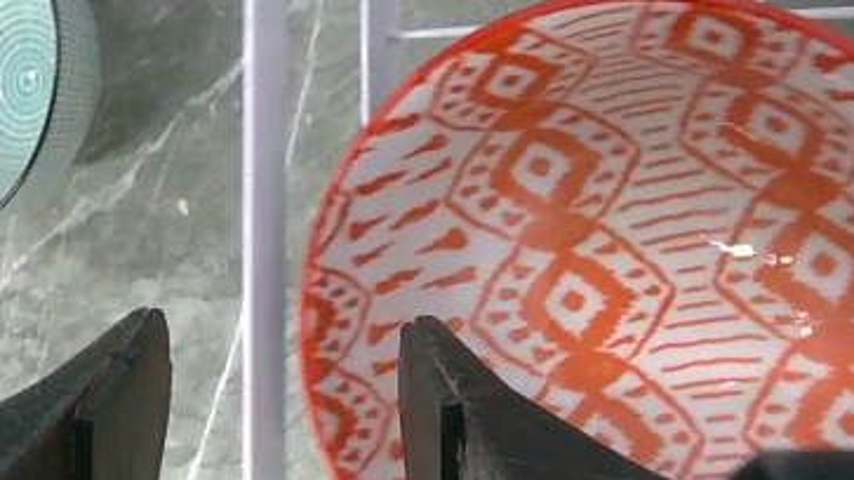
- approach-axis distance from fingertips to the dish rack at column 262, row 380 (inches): 0.3
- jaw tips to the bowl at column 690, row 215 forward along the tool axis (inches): 1.3
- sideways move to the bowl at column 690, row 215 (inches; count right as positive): +3.0
